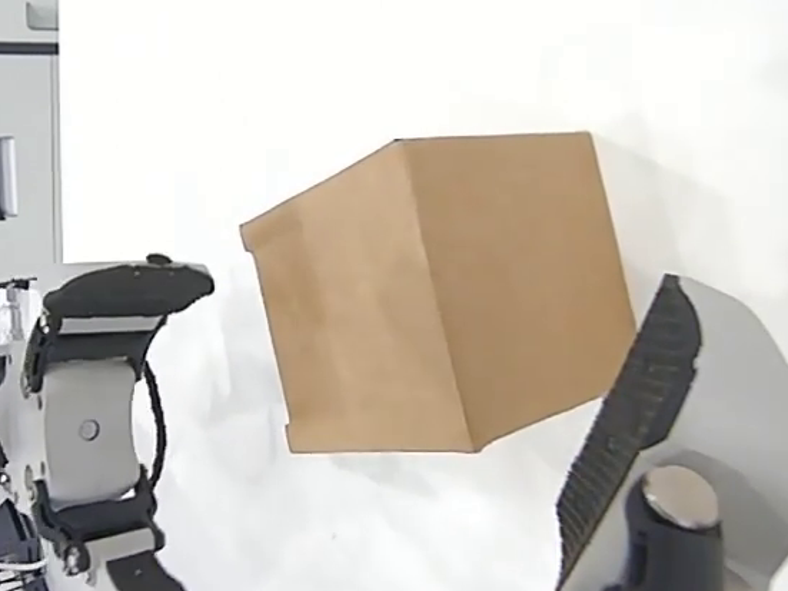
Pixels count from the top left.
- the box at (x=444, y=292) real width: 78 millimeters
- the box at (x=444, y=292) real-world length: 110 millimeters
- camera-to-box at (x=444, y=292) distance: 168 millimeters
